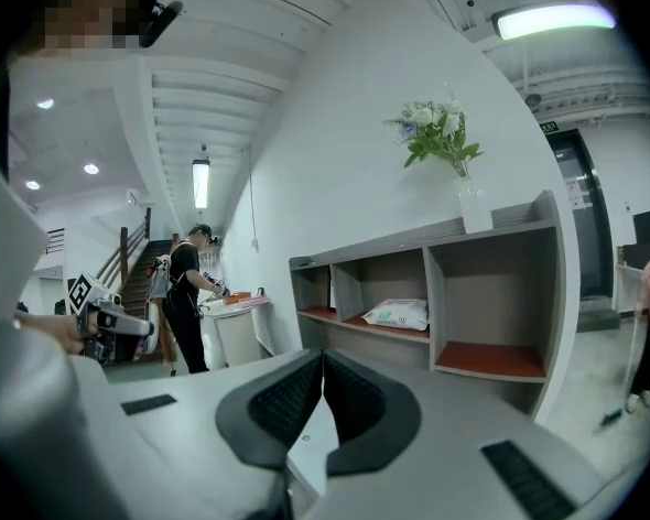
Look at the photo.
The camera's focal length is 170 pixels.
Q1. Along the viewing direction, how far away is point x=398, y=203? (in metres) A rough figure will do. Return JSON.
A1. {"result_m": 0.5}

Q2. What's the camera depth reading for point x=230, y=267? (in metres) A rough figure will do. Return JSON.
A2. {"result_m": 3.3}

Q3. What distance is point x=239, y=155 from the camera at? (in metres) A rough figure will do. Return JSON.
A3. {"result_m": 1.9}

Q4. Do you think point x=437, y=346 or point x=174, y=223 is closer to the camera? Return JSON.
A4. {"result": "point x=437, y=346"}

